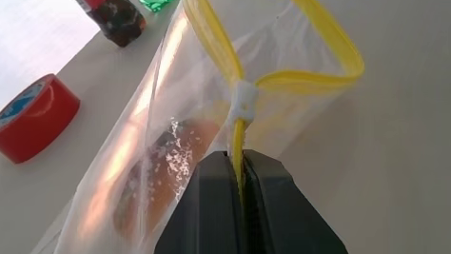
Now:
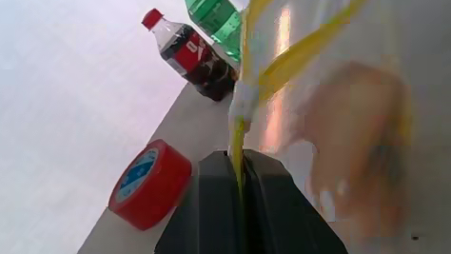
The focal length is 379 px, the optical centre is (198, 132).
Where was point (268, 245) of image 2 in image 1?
on the gripper
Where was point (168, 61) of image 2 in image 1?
out of view
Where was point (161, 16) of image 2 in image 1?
out of view
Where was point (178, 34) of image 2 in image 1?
out of view
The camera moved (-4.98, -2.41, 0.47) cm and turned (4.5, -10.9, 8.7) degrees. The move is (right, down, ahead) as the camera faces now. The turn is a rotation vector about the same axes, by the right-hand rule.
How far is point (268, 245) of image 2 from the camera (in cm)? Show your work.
Match in image 1: it moves with the camera, so can't triangulate
Depth by eye: about 6.4 cm
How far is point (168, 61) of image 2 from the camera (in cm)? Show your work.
Match in image 1: out of view, so can't triangulate
Depth by eye: about 53.2 cm
